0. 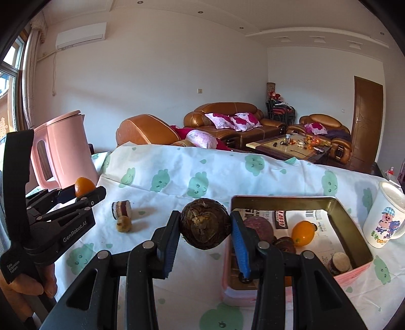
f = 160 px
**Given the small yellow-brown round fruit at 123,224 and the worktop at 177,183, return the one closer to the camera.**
The small yellow-brown round fruit.

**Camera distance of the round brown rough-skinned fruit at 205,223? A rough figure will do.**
100mm.

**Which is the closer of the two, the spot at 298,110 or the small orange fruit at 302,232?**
The small orange fruit at 302,232.

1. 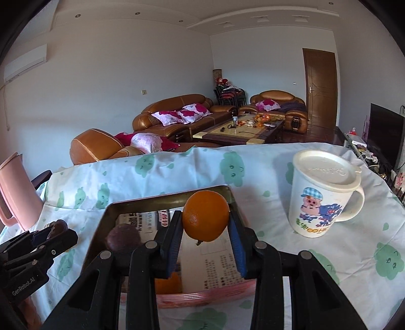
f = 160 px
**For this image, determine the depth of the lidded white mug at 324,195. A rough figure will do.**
126mm.

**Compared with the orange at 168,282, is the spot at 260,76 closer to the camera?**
No.

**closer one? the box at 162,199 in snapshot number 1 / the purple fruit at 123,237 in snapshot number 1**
The purple fruit.

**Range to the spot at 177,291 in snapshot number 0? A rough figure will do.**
141mm.

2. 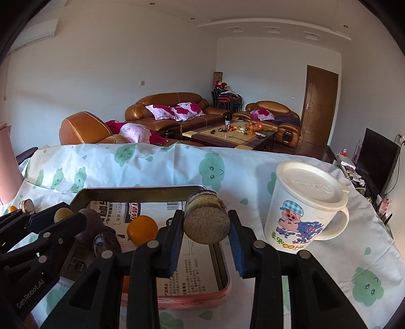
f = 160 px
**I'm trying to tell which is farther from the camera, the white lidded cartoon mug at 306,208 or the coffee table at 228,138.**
The coffee table.

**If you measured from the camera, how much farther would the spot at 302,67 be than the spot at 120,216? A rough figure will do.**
2441mm.

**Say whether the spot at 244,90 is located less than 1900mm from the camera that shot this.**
No.

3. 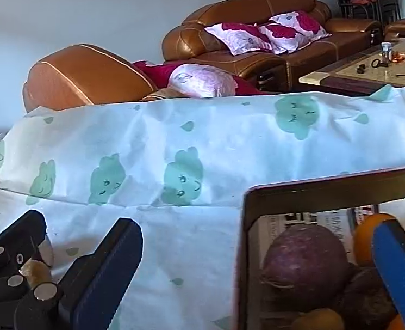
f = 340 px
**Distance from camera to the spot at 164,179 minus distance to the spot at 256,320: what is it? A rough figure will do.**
152mm.

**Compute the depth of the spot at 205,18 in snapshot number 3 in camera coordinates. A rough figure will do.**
2575mm.

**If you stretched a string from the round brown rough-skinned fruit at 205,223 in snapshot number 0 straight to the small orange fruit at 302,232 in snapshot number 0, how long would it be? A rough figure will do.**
158mm.

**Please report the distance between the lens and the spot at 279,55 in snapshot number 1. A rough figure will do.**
2738mm.

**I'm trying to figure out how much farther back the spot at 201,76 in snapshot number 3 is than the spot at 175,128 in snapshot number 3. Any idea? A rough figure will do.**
1034mm.

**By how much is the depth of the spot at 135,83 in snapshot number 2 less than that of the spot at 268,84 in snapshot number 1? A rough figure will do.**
1069mm.

